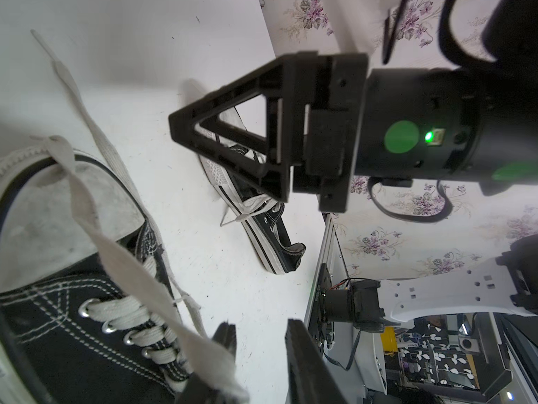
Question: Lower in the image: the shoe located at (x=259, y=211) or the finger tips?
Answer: the finger tips

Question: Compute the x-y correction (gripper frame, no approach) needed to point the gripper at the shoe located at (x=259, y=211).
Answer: left: 0.2in, down: 2.2in

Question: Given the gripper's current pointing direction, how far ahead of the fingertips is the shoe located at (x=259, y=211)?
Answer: approximately 7.4in

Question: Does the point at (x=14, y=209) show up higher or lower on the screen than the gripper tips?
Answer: higher

